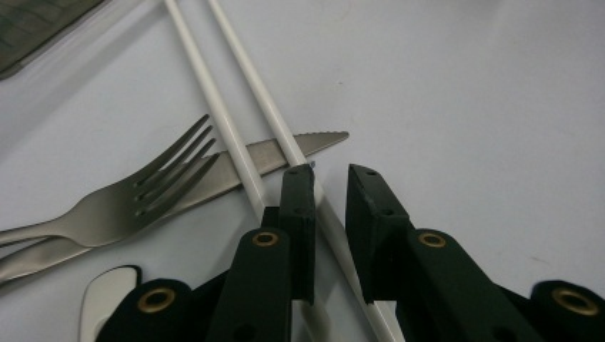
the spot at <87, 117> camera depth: 13.0 cm.
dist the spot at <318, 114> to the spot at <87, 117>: 9.8 cm.
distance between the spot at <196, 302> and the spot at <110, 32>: 15.3 cm.
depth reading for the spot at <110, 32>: 15.3 cm.
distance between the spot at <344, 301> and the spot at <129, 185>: 8.5 cm.
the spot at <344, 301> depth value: 8.6 cm.
